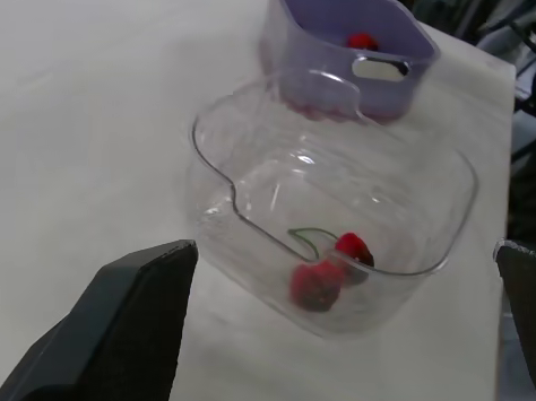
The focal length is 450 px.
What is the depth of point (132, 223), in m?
0.274
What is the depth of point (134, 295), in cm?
7.0
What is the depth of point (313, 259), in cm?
30.0
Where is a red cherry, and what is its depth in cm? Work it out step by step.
Pixel: (317, 284)
Endpoints: (291, 286), (340, 286)
Apparent size = 340 - 291 = 49 px
Physical size ~ 3.0 cm
Distance = focal length * physical size / apparent size = 450 * 3.0 / 49 = 27.6 cm
